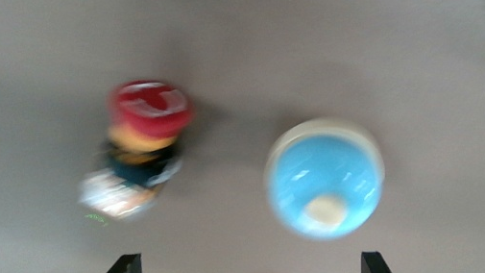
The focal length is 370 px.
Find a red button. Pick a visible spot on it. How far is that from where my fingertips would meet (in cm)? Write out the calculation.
Where the fingertips would meet: at (251, 259), depth ≈ 16.4 cm
Red button: at (153, 107), depth ≈ 18.7 cm
Ahead = object depth - fingertip depth = 18.7 - 16.4 = 2.3 cm
Right of the fingertips ≈ -5.1 cm
Down from the fingertips ≈ -6.8 cm
Total distance = √(ahead² + right² + down²) = √(2.3² + (-5.1)² + (-6.8)²) = 8.8 cm
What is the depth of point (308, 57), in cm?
18.6
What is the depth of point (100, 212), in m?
0.250
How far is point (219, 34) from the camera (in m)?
0.187
